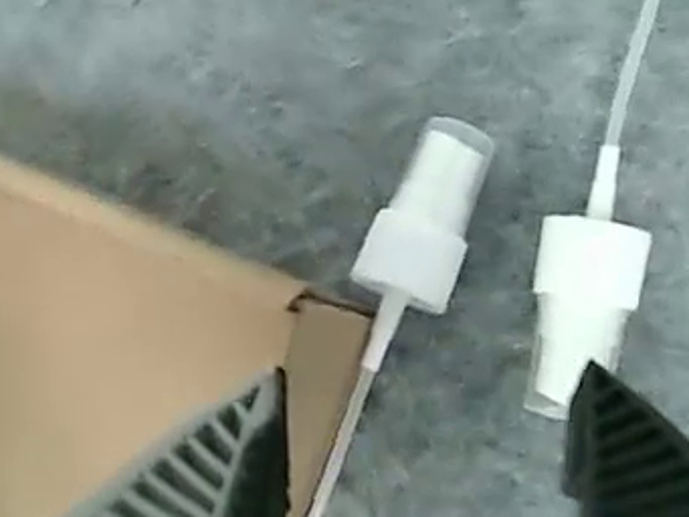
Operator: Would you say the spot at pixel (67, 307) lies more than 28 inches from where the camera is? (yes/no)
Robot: no
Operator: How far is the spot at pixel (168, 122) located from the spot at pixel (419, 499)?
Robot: 5.2 inches
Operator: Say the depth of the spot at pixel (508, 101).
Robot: 9.7 inches
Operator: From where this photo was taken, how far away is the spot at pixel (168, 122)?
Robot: 10.9 inches
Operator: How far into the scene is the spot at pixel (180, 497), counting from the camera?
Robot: 4.0 inches
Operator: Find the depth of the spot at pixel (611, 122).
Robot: 9.2 inches
